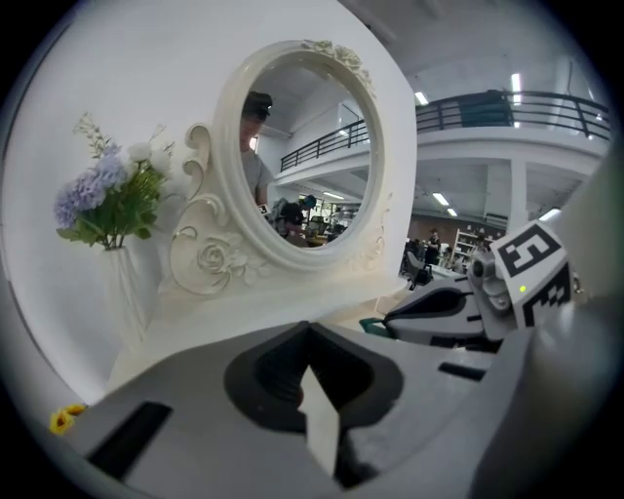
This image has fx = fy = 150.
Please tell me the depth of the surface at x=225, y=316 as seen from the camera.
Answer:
0.230 m
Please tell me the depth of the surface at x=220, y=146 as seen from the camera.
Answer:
0.195 m
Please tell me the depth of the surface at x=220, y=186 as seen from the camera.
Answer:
0.219 m
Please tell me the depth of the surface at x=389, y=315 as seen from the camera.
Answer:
0.151 m
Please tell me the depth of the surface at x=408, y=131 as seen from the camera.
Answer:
0.554 m
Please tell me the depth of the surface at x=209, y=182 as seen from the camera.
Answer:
0.208 m
